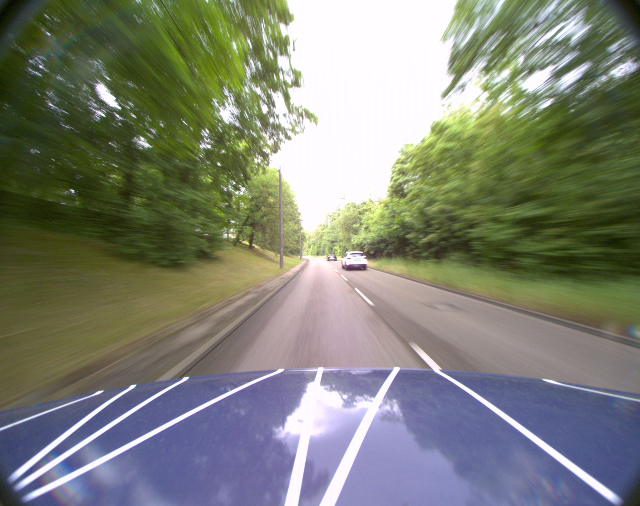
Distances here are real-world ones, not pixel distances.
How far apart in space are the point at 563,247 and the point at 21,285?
12089mm

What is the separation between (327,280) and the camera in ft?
45.7

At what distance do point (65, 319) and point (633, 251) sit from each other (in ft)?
39.1

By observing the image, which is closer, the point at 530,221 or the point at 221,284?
the point at 530,221

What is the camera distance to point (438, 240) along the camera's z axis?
477 inches

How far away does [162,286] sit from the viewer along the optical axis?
6959 millimetres

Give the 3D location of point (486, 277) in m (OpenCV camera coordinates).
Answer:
(5.78, 0.78, 7.85)

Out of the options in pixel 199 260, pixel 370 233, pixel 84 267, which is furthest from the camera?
pixel 370 233

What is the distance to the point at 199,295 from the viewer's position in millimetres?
7310

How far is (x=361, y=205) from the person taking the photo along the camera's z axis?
112 feet

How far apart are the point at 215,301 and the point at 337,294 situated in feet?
14.9

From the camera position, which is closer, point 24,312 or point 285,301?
point 24,312

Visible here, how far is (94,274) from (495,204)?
13.2 metres

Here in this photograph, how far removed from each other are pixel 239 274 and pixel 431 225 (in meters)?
11.7

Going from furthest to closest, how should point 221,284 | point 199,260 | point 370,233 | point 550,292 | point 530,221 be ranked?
point 370,233 > point 199,260 > point 221,284 > point 530,221 > point 550,292

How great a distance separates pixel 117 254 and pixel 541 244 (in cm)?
1321

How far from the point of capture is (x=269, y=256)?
96.4 ft

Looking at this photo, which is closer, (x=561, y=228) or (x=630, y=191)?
(x=630, y=191)

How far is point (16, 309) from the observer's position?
3.83 metres

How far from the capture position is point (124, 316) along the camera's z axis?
193 inches

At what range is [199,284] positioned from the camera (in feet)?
27.6

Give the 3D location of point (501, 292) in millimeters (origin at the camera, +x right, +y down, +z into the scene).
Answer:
(5231, 1078, 6511)

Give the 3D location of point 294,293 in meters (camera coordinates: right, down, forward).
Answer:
(-1.18, 1.65, 9.85)
